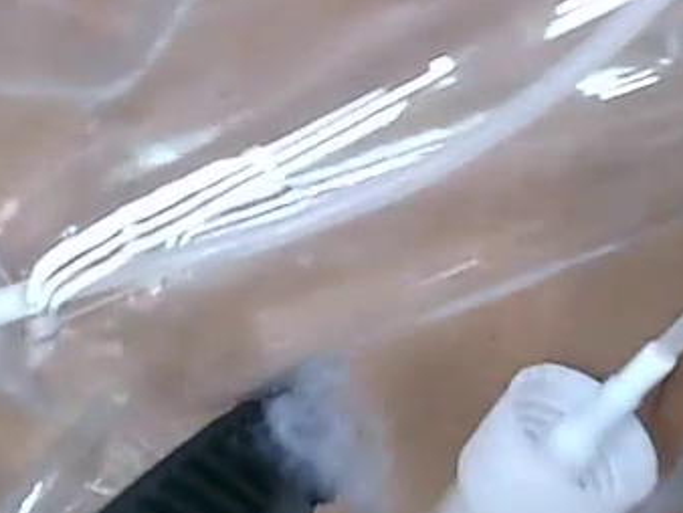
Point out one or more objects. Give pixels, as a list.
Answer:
- clear bottle (401,152)

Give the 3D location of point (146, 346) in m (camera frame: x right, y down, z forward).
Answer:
(-0.029, 0.013, 0.136)

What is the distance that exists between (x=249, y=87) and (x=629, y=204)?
0.179 feet

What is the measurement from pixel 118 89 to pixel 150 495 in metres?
0.05

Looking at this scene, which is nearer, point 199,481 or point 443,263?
point 199,481

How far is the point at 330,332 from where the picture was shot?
13.5 centimetres

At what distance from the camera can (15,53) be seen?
0.12 m

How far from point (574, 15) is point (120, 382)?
83mm

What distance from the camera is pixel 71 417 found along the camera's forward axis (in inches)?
5.52

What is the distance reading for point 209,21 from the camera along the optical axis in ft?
0.39

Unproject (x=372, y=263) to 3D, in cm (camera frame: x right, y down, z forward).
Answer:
(0.4, 0.1, 12.9)

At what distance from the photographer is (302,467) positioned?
0.11 m

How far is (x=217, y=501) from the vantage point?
10.3cm

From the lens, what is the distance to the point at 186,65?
0.12 m

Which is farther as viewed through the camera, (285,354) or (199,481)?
(285,354)

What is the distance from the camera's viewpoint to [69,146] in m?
0.13

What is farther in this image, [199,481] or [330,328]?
[330,328]

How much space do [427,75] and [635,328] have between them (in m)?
0.05
